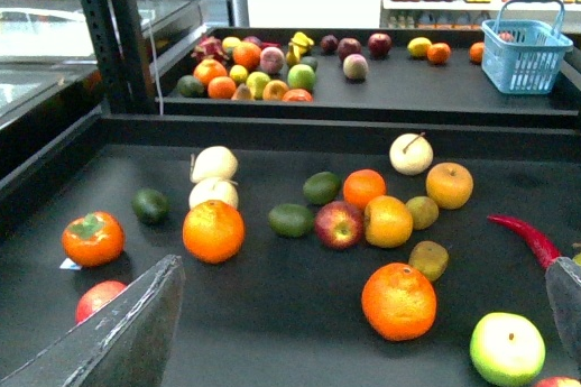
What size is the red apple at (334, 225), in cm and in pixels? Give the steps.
Physical size: about 8.1 cm
Edge pixels: (314, 225), (363, 225)
Apparent size = 363 - 314 = 49 px
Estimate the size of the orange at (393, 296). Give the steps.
Physical size: about 9.8 cm
Edge pixels: (372, 275), (427, 330)
Apparent size = sqrt((427 - 372)^2 + (330 - 275)^2) = 78 px
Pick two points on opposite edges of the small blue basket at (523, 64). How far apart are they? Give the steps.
Physical size: about 28.7 cm
Edge pixels: (485, 46), (572, 46)
Apparent size = 572 - 485 = 87 px
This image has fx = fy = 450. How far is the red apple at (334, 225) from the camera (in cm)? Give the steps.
Distance = focal length * physical size / apparent size = 450 * 8.1 / 49 = 74.4 cm
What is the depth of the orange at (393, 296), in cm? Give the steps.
Distance = focal length * physical size / apparent size = 450 * 9.8 / 78 = 56.5 cm
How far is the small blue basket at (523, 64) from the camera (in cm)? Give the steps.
Distance = focal length * physical size / apparent size = 450 * 28.7 / 87 = 148.4 cm
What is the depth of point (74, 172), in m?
0.952
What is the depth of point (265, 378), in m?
0.549
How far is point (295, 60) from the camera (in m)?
1.584
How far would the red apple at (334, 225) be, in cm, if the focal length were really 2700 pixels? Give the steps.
Distance = focal length * physical size / apparent size = 2700 * 8.1 / 49 = 446.3 cm
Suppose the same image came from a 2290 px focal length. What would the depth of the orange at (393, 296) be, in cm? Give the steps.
Distance = focal length * physical size / apparent size = 2290 * 9.8 / 78 = 287.7 cm
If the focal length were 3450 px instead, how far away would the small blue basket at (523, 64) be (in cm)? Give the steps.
Distance = focal length * physical size / apparent size = 3450 * 28.7 / 87 = 1138.1 cm
